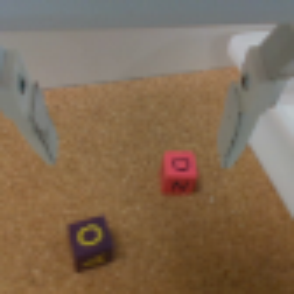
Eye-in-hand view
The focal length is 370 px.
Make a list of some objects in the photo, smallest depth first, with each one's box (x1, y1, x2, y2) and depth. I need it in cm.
1. purple letter cube: [70, 217, 112, 273]; 34.4 cm
2. red letter cube: [161, 150, 200, 196]; 40.2 cm

